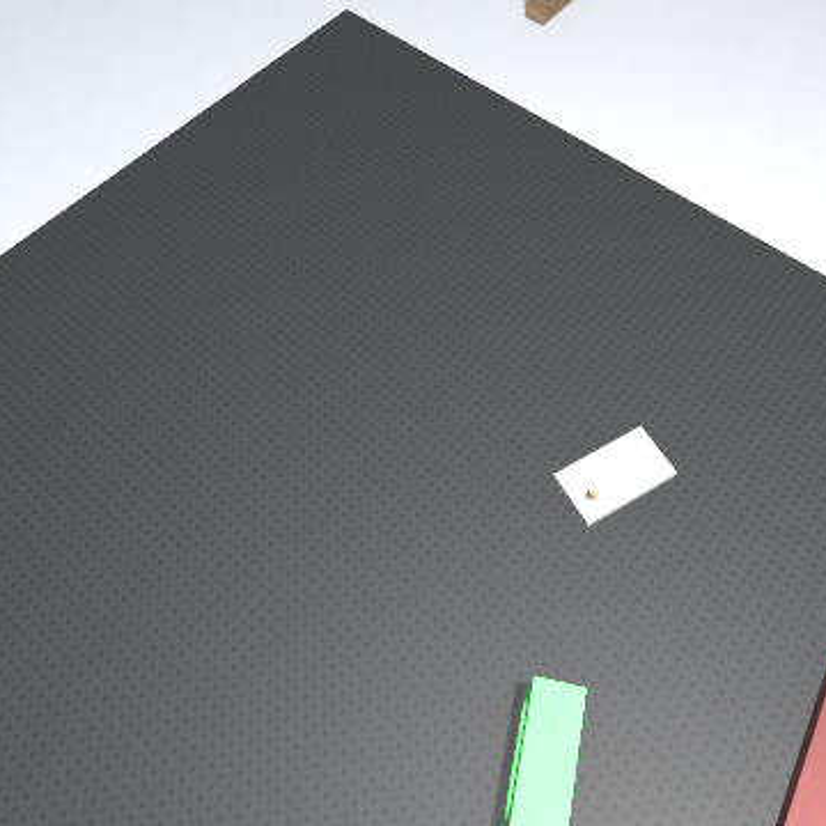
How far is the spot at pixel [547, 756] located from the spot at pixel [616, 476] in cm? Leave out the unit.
21.5
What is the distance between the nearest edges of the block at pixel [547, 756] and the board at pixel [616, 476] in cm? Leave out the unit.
12.3
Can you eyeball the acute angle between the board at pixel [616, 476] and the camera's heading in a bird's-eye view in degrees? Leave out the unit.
65
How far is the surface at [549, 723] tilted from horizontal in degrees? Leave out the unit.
0
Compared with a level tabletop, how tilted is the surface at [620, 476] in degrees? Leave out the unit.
0
